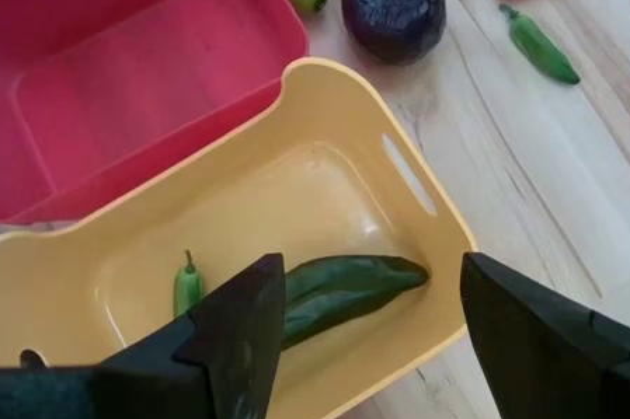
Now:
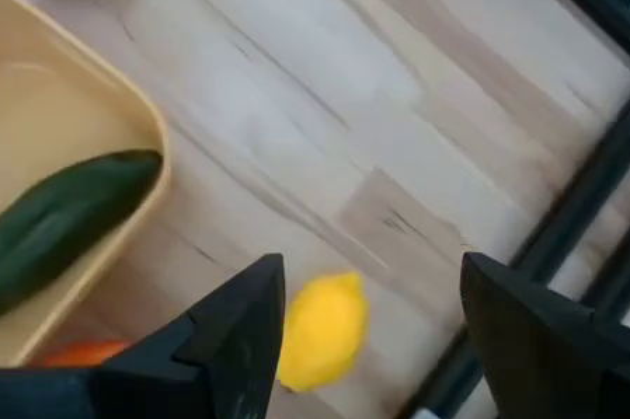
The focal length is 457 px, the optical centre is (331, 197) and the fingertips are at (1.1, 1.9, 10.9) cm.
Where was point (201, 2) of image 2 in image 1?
[494, 132]
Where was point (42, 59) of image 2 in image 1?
[347, 148]
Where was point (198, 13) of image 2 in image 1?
[488, 141]
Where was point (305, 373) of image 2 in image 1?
out of view
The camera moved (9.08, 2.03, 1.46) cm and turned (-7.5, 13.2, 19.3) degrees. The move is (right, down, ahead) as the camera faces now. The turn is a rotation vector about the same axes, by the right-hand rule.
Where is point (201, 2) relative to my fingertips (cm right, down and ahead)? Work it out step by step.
Match in image 1: (494, 132)
Lens distortion: small
Without the rotation = (494, 132) rotated by (7.5, -13.2, -19.3) degrees = (348, 42)
Parallax in x = 348 - 201 = 147 px
Pixels from centre = 348 - 331 = 17 px
Depth = (focal length * move right - pixels from centre * move ahead) / parallax = (457 * 9.08 - 17 * 1.46) / 147 = (4149.56 - 24.82) / 147 = 4124.74 / 147 = 28.1 cm
Right of the camera ≈ -8.1 cm
Down from the camera ≈ -12.1 cm
From the fingertips = (right, down, depth) - fingertips = (-8.1, -12.1, 28.1) - (1.1, 1.9, 10.9) = (-9.2, -14.0, 17.2) cm
Between the fingers? no
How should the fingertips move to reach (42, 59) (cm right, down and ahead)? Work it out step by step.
Match in image 1: (347, 148)
Lens distortion: small
Without the rotation = (347, 148) rotated by (7.5, -13.2, -19.3) degrees = (213, 101)
Parallax in x = 213 - 42 = 171 px
Pixels from centre = 213 - 331 = -118 px
Depth = (focal length * move right - pixels from centre * move ahead) / parallax = (457 * 9.08 - (-118) * 1.46) / 171 = (4149.56 - (-172.28)) / 171 = 4321.84 / 171 = 25.3 cm
Right of the camera ≈ -16.2 cm
Down from the camera ≈ -7.7 cm
From the fingertips = (right, down, depth) - fingertips = (-16.2, -7.7, 25.3) - (1.1, 1.9, 10.9) = (-17.3, -9.6, 14.4) cm
Between the fingers? no
